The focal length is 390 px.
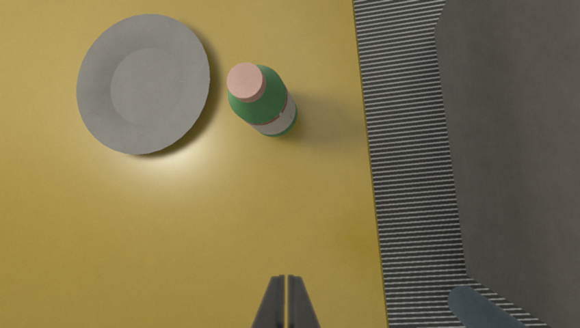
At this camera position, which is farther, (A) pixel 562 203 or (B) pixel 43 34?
(A) pixel 562 203

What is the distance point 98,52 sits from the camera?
45.7 cm

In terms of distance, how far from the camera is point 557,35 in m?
0.517

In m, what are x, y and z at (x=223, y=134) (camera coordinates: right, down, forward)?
(-0.074, -0.032, 0.433)

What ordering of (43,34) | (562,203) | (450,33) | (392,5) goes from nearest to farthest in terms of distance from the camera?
(43,34), (562,203), (450,33), (392,5)

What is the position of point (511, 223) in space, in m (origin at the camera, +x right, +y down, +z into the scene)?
(0.420, 0.112, 0.738)

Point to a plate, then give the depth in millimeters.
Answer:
(143, 84), 452 millimeters

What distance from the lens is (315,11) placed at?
1.412 ft

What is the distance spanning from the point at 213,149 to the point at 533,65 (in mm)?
500

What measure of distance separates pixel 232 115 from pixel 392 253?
858 mm

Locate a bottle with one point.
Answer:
(261, 99)

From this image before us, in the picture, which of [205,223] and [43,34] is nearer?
[205,223]

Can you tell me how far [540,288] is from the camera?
2.107 ft

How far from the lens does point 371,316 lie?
0.385 m

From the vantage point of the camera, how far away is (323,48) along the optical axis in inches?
16.69

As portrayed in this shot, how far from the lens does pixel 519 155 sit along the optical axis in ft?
2.202

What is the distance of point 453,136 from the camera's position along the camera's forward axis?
3.585 ft

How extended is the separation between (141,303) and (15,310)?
16.0 cm

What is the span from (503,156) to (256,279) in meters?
0.571
